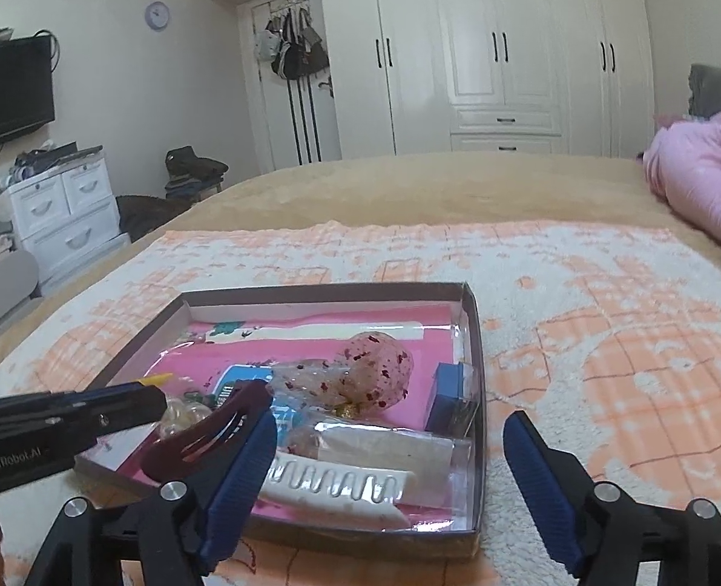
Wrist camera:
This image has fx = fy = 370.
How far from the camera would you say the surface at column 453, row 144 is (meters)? That's 2.407 m.
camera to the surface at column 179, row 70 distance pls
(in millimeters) It's roughly 2134 mm from the lens.
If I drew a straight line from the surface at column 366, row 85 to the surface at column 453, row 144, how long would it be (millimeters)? roughly 752 mm
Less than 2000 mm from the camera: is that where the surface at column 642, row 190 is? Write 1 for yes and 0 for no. 1
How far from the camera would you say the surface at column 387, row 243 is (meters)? It's roughly 0.509 m from the lens.
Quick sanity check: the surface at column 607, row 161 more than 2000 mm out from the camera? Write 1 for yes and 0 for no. 0
